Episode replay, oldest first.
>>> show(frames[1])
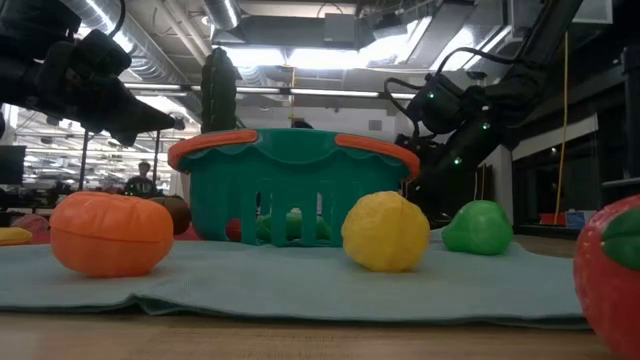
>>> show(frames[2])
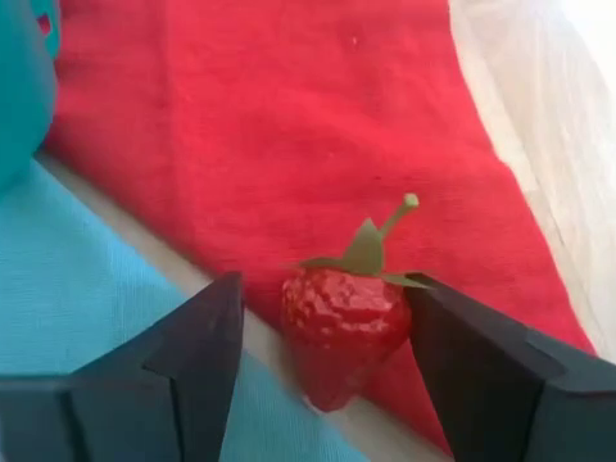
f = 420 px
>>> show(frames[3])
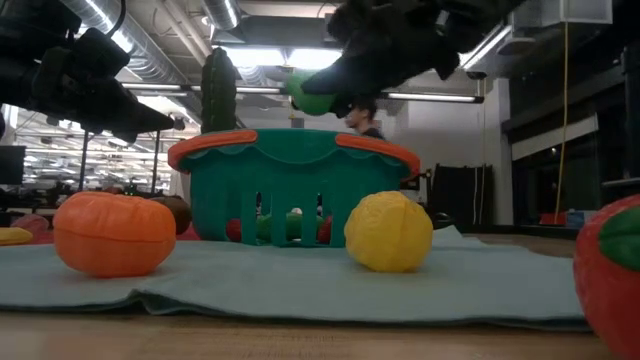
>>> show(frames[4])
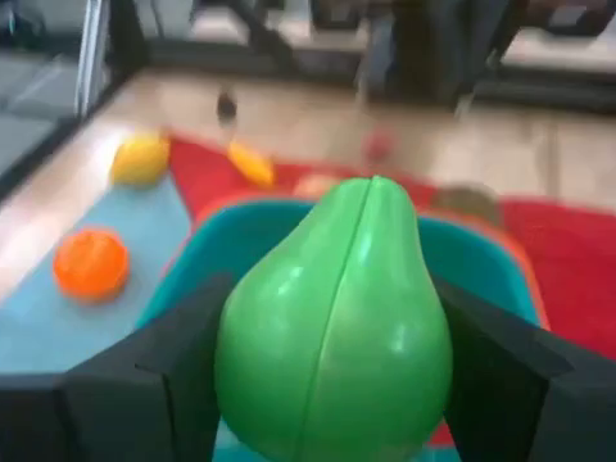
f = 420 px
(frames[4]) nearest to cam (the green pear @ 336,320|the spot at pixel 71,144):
the green pear @ 336,320
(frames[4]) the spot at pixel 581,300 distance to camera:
29.4cm
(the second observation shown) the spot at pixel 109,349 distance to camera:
10.5cm
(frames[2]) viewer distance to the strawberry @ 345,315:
9.4cm
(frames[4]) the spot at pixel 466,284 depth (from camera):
22.5cm
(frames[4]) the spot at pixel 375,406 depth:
7.6cm
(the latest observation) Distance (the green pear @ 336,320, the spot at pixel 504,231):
29.8cm
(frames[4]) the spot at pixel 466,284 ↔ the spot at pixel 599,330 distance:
12.3cm
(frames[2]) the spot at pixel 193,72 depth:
14.2cm
